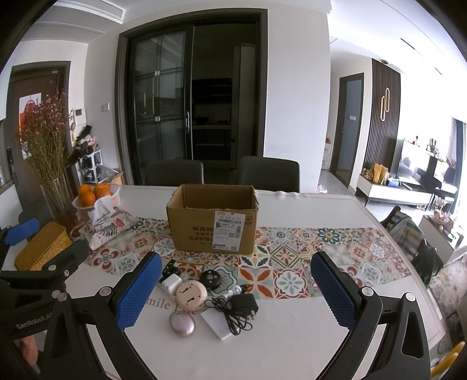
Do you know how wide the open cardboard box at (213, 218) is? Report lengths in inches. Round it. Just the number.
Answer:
9
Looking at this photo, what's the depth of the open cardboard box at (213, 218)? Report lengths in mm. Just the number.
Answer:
442
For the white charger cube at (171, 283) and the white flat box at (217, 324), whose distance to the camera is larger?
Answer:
white charger cube
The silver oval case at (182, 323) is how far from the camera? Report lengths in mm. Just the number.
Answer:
286
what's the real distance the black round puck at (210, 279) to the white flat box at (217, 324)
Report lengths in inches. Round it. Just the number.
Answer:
5
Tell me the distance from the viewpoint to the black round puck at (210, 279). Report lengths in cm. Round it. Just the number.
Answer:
40
